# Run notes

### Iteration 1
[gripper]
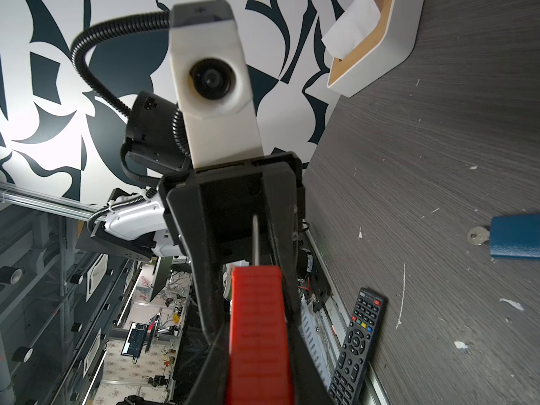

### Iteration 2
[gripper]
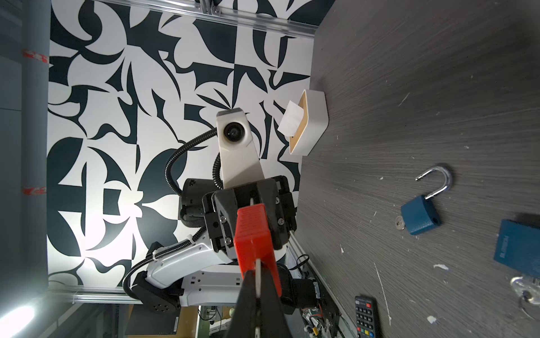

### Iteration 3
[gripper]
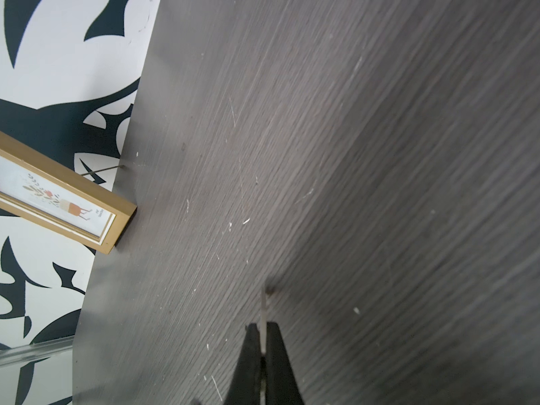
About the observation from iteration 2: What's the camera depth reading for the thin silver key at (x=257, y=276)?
About 8.5cm.
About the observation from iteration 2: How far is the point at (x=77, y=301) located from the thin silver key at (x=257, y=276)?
Around 102.1cm.
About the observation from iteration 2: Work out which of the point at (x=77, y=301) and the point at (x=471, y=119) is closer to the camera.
Should be the point at (x=471, y=119).
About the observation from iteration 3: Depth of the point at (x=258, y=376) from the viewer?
The camera is 6.5cm from the point at (x=258, y=376).
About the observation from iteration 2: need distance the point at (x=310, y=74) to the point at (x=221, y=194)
Best guess: 73.6cm.
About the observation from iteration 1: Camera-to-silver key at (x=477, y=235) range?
That's 24.0cm.
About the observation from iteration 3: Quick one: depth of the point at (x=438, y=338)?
About 7.4cm from the camera.
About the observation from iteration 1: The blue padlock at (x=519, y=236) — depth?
The blue padlock at (x=519, y=236) sits about 20.7cm away.
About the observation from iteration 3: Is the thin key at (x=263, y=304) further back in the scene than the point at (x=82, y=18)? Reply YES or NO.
NO
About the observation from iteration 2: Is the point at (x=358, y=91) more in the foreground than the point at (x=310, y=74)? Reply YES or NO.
YES
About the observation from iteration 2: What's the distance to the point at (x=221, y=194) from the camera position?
Close to 18.8cm.
